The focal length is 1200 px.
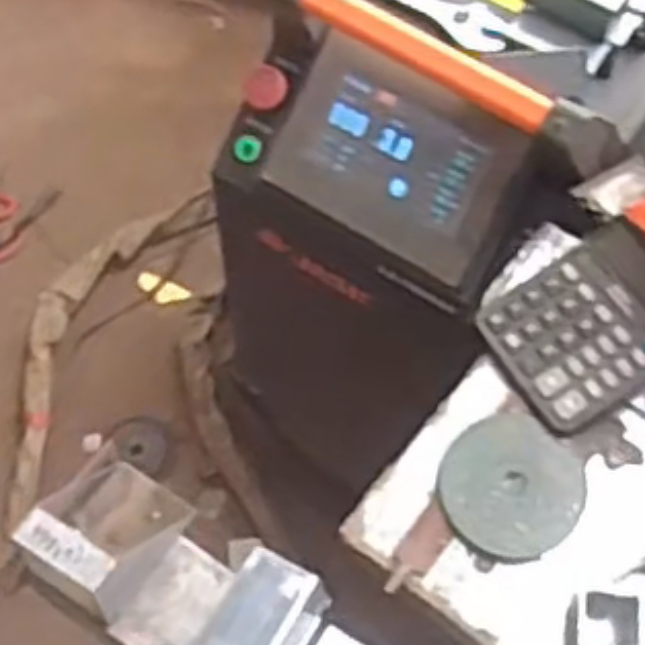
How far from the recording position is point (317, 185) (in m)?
1.05

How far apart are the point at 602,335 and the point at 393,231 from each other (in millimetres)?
231

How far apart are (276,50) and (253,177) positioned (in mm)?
122

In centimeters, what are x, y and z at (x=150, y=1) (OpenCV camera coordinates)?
(-28.5, -53.4, 199.9)

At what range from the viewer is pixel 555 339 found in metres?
0.89

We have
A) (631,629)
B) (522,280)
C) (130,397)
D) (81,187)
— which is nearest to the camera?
(631,629)

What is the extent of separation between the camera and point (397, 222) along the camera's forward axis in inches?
40.75

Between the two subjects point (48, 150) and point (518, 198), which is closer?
point (518, 198)

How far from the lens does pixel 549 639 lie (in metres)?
0.81

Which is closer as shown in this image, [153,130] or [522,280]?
[522,280]

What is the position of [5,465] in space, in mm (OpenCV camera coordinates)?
(-398, 178, 1584)

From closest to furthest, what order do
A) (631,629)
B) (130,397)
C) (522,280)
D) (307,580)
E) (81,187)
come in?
(307,580) < (631,629) < (522,280) < (130,397) < (81,187)

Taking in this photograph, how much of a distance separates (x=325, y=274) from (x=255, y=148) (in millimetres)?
134

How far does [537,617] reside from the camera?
2.683 feet

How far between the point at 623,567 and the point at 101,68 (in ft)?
4.58

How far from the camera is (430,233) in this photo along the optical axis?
3.354ft

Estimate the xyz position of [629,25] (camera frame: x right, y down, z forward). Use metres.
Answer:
(0.256, -0.248, 0.976)

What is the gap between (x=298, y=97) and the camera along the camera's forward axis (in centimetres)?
106.4

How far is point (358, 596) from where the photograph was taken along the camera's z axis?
1.37 metres

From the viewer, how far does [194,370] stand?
1650 millimetres

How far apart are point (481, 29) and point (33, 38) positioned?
1.18 m

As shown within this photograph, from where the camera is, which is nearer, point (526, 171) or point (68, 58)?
point (526, 171)

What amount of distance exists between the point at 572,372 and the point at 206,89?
117.5 centimetres
